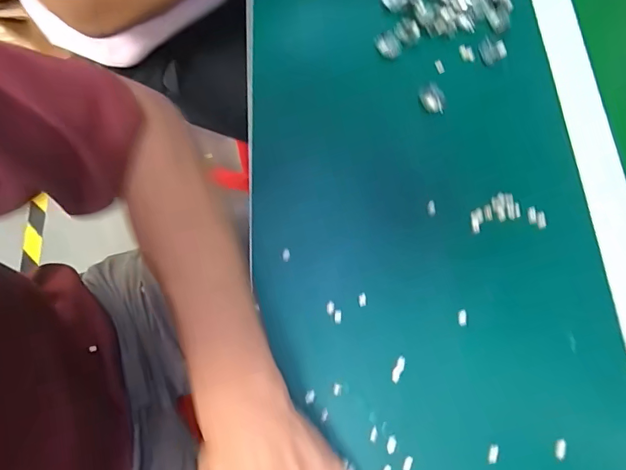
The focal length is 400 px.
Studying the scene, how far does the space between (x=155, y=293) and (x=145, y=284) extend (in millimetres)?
16

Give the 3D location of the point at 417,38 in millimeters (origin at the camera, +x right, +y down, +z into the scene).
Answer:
(105, -196, 404)

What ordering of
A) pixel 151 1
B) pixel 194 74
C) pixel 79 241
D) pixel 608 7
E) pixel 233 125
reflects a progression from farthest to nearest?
pixel 79 241 → pixel 608 7 → pixel 233 125 → pixel 194 74 → pixel 151 1

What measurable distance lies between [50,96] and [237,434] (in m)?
0.23

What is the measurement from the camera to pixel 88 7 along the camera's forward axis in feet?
1.19

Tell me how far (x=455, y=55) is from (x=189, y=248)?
0.32m

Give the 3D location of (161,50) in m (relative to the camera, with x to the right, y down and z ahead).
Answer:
(-0.202, -0.247, 0.539)

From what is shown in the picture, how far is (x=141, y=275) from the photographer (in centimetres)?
49.0

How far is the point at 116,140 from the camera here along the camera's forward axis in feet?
0.81

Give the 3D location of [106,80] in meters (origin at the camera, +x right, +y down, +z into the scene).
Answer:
(-0.140, -0.105, 0.274)

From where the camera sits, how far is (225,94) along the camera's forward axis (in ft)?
1.98

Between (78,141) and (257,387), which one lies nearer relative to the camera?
(78,141)

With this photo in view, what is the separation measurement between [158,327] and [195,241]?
0.24 m

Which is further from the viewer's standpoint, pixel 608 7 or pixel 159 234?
pixel 608 7

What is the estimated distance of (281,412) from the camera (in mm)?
261

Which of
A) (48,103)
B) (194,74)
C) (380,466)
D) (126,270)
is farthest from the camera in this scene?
(194,74)

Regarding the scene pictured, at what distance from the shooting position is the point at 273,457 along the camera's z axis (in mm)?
251

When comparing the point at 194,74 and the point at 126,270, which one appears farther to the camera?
the point at 194,74

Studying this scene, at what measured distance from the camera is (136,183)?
0.27m

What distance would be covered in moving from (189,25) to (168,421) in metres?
0.49

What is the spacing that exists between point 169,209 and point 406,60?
27.3cm

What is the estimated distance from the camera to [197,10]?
524 millimetres

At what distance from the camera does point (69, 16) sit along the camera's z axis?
37.5 cm
